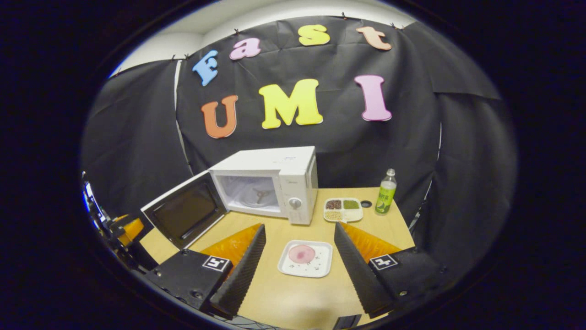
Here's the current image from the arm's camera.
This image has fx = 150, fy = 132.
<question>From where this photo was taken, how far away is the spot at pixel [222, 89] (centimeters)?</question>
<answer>75.6 centimeters.</answer>
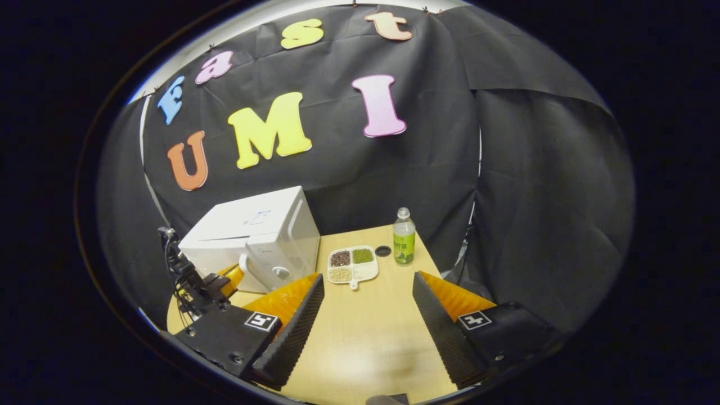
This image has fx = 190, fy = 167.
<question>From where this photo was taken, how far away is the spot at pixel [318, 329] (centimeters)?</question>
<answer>34.7 centimeters.</answer>
